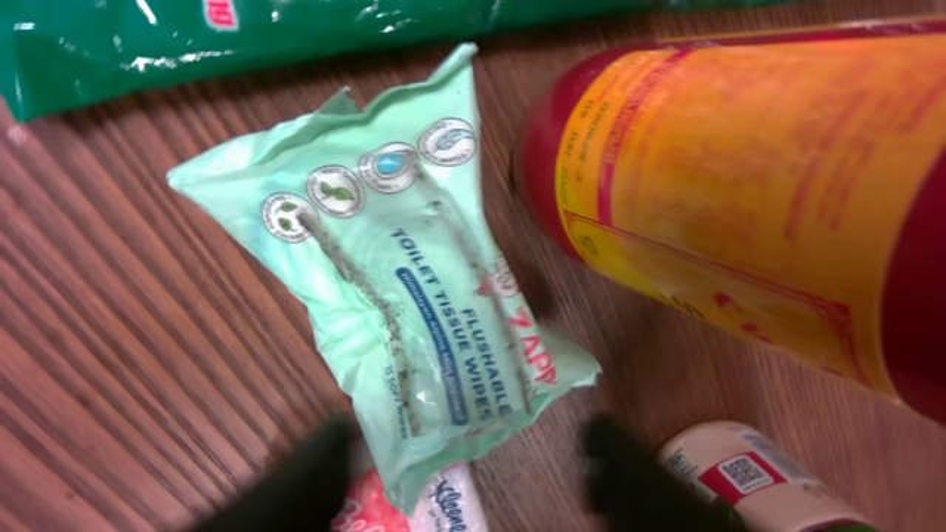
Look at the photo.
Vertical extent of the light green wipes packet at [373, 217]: 4 centimetres
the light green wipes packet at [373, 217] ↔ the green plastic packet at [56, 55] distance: 8 centimetres
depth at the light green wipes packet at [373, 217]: 12 centimetres
